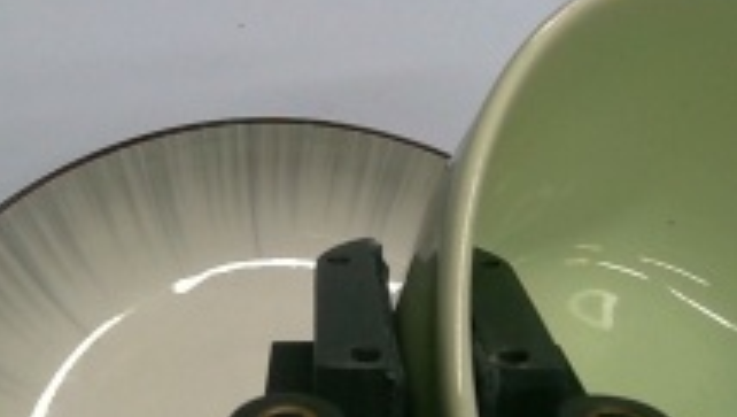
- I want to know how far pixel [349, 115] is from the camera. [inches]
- 9.0 inches from the camera.
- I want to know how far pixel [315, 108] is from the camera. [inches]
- 8.9 inches from the camera.
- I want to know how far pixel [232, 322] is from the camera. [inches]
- 6.9 inches from the camera.
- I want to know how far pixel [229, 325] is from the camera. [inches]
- 6.9 inches from the camera.
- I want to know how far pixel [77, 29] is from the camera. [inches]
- 8.6 inches from the camera.
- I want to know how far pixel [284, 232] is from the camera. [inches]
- 7.3 inches from the camera.
